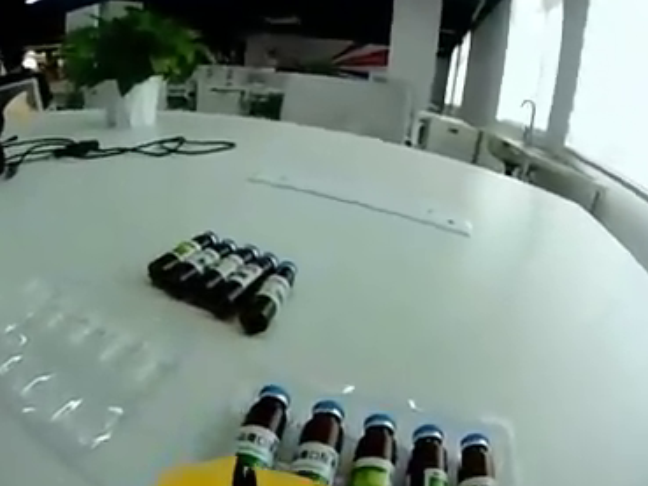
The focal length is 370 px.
Input: Distance, pixel (x=253, y=78) to the potted plant @ (x=129, y=57)?
Options: 2191 millimeters | 1164 millimeters | 4121 millimeters
Output: 4121 millimeters
Input: Distance, pixel (x=273, y=351) to pixel (x=108, y=142)?
Options: 643 millimeters | 95 millimeters | 340 millimeters | 180 millimeters
Output: 643 millimeters
Input: Distance, pixel (x=557, y=232) to pixel (x=83, y=476)?
Options: 328 millimeters | 687 millimeters
Output: 687 millimeters
Input: Distance, pixel (x=99, y=118) to pixel (x=28, y=281)?
Options: 937 millimeters | 1490 millimeters | 590 millimeters | 2369 millimeters
Output: 937 millimeters
Input: Find the depth of the potted plant @ (x=129, y=57).
Options: 682 millimeters | 1299 millimeters | 358 millimeters
Output: 682 millimeters
Input: Find the depth of pixel (x=99, y=118).
Options: 933 millimeters | 439 millimeters
Output: 933 millimeters
